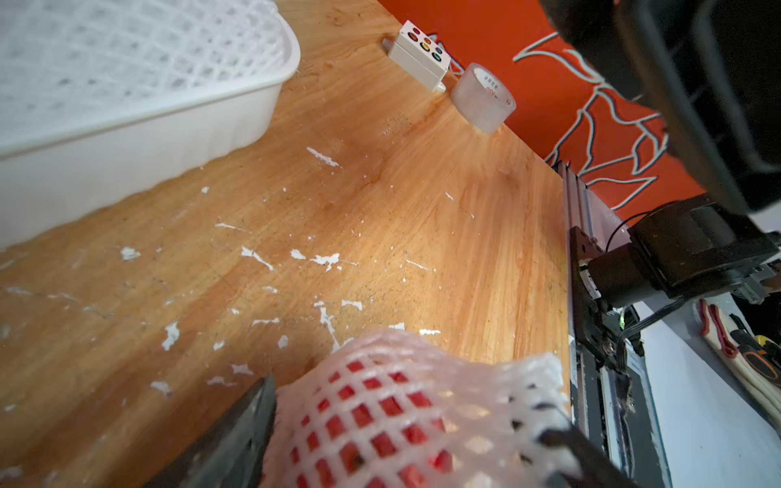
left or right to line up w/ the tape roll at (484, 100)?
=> Right.
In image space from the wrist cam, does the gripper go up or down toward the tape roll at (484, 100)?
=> Up.
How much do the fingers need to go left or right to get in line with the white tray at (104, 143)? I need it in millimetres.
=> 113 mm left.
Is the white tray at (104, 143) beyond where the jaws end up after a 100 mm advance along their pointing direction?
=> No.
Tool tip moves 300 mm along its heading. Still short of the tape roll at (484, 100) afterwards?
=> Yes.
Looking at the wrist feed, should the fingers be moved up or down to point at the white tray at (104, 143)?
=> Up.
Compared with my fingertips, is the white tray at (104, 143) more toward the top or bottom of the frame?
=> Top.
